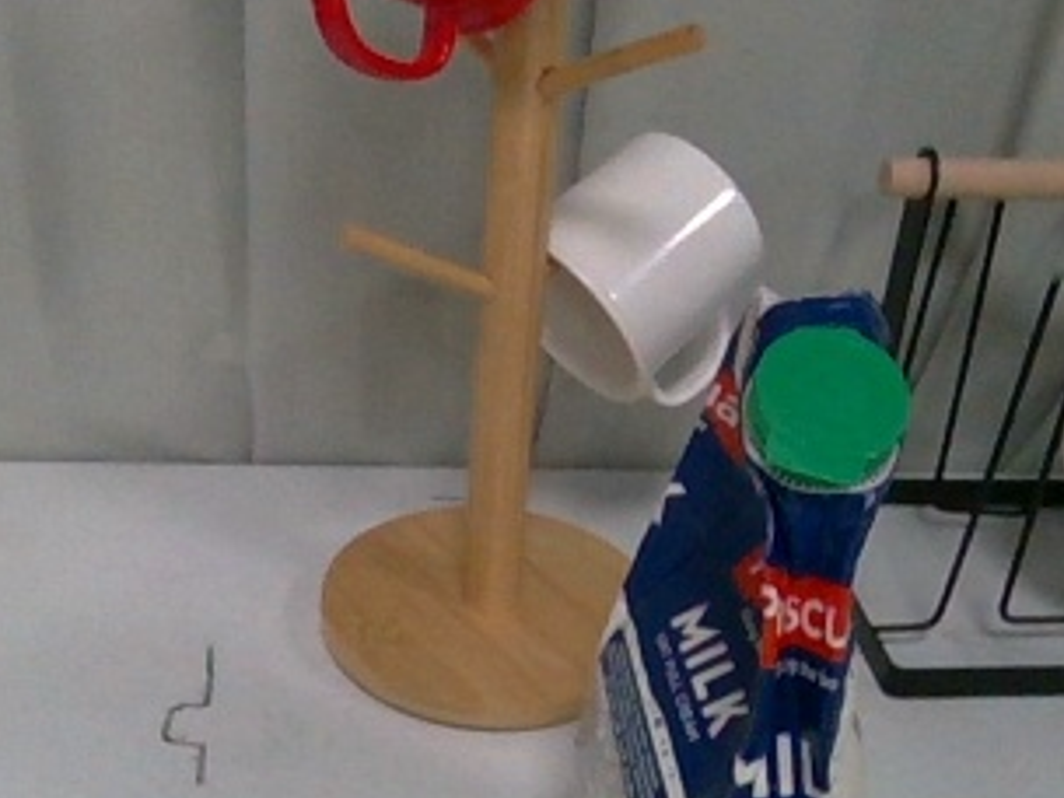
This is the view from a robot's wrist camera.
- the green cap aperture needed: 2.9 cm
